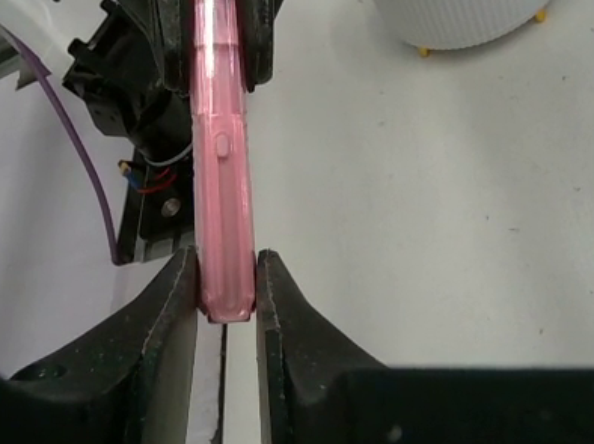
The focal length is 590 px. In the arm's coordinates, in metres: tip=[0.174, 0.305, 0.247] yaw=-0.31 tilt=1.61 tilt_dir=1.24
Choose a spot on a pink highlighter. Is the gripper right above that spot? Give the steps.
Pink highlighter: pixel (222, 179)
Where the gripper would land: (230, 260)
Gap right in the image: about 0.010 m
Gap up in the image: about 0.003 m
Image right, in the arm's axes = (cos(yaw), sin(yaw)) = (cos(-0.31), sin(-0.31)) = (0.952, -0.305)
Image up, in the arm's axes = (-sin(yaw), cos(yaw)) = (0.305, 0.952)
Move = gap right * image right + gap up * image up = 0.010 * (0.952, -0.305) + 0.003 * (0.305, 0.952) = (0.010, 0.000) m
Goal = tip + move = (0.174, 0.305) + (0.010, 0.000) = (0.184, 0.305) m
Distance to move = sqrt(0.010^2 + 0.000^2) = 0.010 m
Lined up (within 0.02 m)? 0.010 < 0.02, so yes
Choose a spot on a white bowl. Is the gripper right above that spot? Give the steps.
White bowl: pixel (457, 5)
Where the gripper would land: (230, 260)
Gap right in the image: about 0.089 m
Gap up in the image: about 0.288 m
Image right, in the arm's axes = (cos(yaw), sin(yaw)) = (cos(-0.31), sin(-0.31)) = (0.952, -0.305)
Image up, in the arm's axes = (-sin(yaw), cos(yaw)) = (0.305, 0.952)
Move = gap right * image right + gap up * image up = 0.089 * (0.952, -0.305) + 0.288 * (0.305, 0.952) = (0.173, 0.247) m
Goal = tip + move = (0.174, 0.305) + (0.173, 0.247) = (0.347, 0.552) m
Distance to move = sqrt(0.173^2 + 0.247^2) = 0.302 m
Lined up (within 0.02 m)? 0.302 >= 0.02, so no
